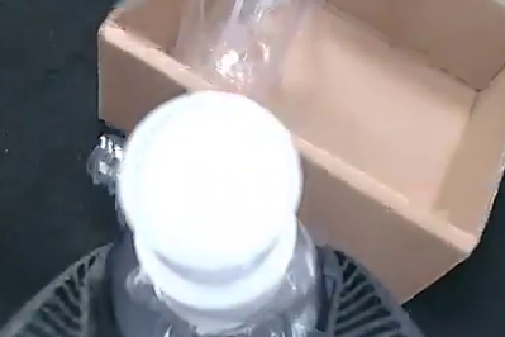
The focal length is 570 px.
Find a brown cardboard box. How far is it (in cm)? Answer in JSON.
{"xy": [410, 69], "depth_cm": 29.8}
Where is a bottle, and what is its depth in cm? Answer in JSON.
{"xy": [189, 265], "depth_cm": 8.0}
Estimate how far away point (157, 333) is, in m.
0.110
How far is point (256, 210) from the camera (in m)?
0.081
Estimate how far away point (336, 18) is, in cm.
30.9
